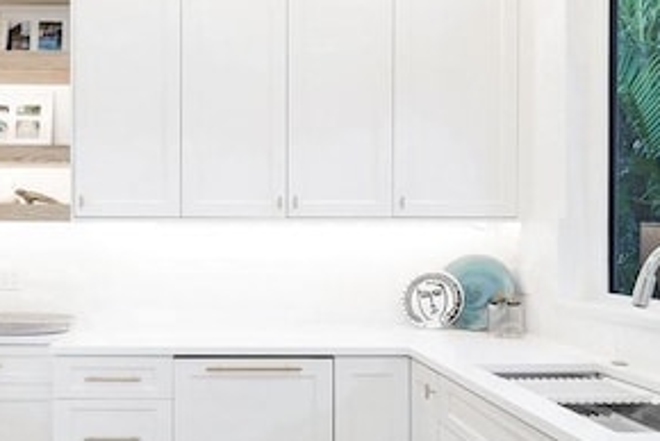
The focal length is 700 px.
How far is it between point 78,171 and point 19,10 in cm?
92

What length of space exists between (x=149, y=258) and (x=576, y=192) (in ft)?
5.90

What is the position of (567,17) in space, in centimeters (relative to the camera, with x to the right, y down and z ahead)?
(87, -76, 287)

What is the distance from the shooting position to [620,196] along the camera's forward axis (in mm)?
2790

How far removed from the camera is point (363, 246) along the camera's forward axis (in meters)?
3.32

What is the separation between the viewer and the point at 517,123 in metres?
3.14

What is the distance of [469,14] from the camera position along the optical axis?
3107 millimetres

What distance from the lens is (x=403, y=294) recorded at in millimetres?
3271

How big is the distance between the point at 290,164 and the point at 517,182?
962 mm

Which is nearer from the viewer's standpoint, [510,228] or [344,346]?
[344,346]

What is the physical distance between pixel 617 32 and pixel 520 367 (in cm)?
131

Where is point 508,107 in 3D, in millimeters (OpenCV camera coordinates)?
(721, -466, 3129)

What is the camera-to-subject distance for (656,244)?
2.54m

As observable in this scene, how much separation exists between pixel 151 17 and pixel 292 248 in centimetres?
120

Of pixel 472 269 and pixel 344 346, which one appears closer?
pixel 344 346

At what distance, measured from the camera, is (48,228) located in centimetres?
308

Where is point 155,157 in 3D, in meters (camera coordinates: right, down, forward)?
(-0.73, -0.26, 2.86)

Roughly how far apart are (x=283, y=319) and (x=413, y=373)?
798 millimetres

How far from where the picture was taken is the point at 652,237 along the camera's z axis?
2.58 m

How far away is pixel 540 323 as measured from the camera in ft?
10.0
